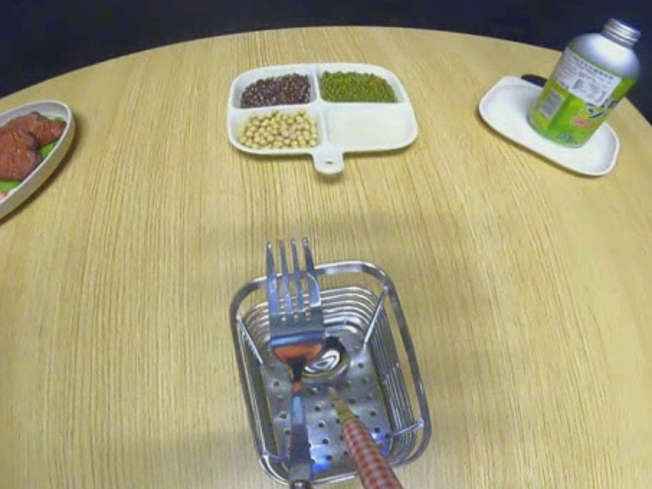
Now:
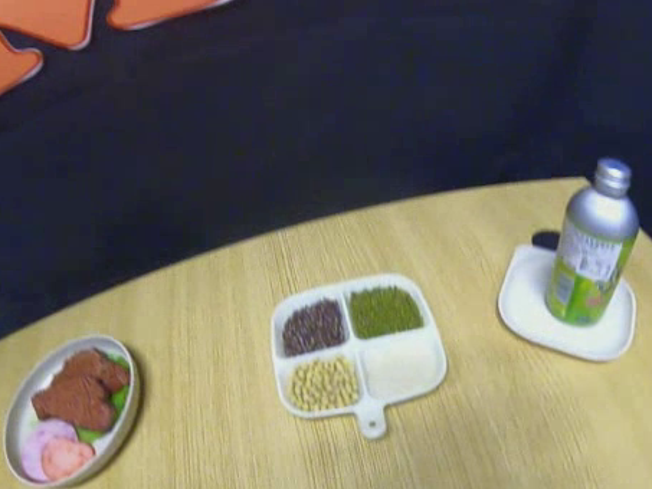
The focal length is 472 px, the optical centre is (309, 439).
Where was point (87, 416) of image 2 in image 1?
[9, 165]
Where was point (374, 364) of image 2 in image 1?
[339, 121]
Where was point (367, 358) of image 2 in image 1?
[332, 116]
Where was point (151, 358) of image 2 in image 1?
[92, 117]
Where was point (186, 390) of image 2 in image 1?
[123, 139]
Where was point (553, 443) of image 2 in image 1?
[521, 224]
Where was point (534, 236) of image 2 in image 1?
[524, 75]
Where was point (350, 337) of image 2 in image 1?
[316, 99]
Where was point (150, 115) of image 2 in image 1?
out of view
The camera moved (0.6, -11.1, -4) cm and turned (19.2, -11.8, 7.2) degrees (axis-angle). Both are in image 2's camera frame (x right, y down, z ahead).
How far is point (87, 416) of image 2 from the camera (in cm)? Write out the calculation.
Same point in image 1: (9, 165)
Lens distortion: too large to triangulate
Depth ≈ 48.2 cm
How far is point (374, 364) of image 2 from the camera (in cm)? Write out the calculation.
Same point in image 1: (339, 121)
Lens distortion: too large to triangulate
Depth ≈ 42.3 cm
